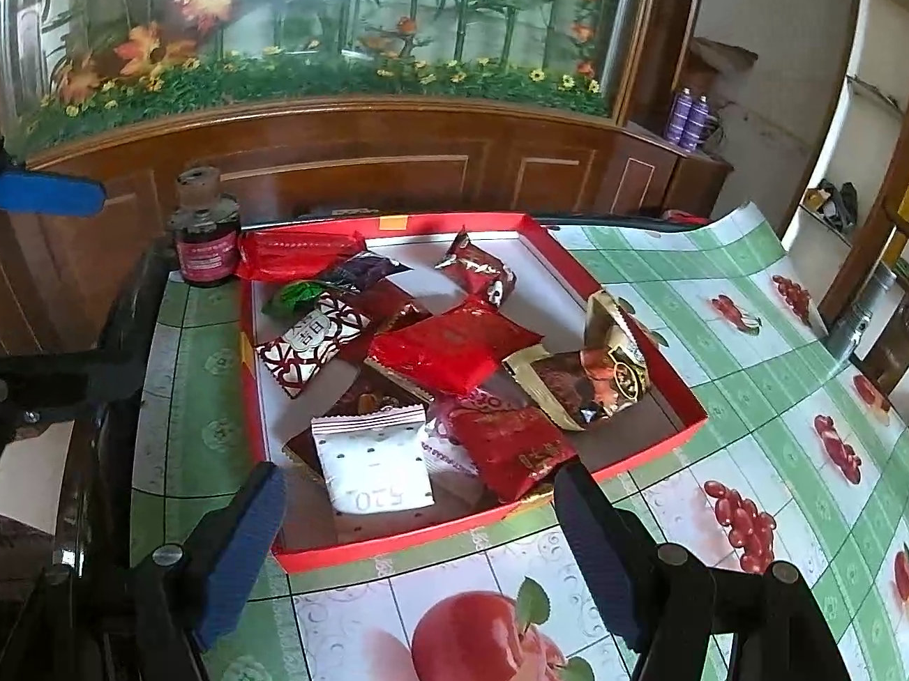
### How far are the shallow red tray at 642,456 and the gold-brown packet at 607,369 from each other (millimeters)? Answer in a sentence.
A straight line from the shallow red tray to the gold-brown packet at 607,369 would be 54 mm long.

### How far are the red-white heart candy at 314,341 and the wooden cabinet at 356,160 from each other (millimeters)? Answer in a sentence.
A straight line from the red-white heart candy to the wooden cabinet would be 868 mm long.

### How far are the small dark bottle at 207,230 and the white packet at 373,463 from each other (millimeters)? Answer in a sentence.
A straight line from the small dark bottle to the white packet at 373,463 would be 213 mm long.

### Could you tell me the width of the white packet at 373,463 (millimeters)? Answer in a sentence.
For the white packet at 373,463, the width is 47 mm.

### What's the depth of the small dark bottle in this frame (millimeters)? Answer in a sentence.
The small dark bottle has a depth from the camera of 278 mm.

### Which is at less depth: the red packet at 453,348 or the white packet at 373,463? Answer in a sentence.
When the red packet at 453,348 and the white packet at 373,463 are compared by distance to the camera, the closer is the white packet.

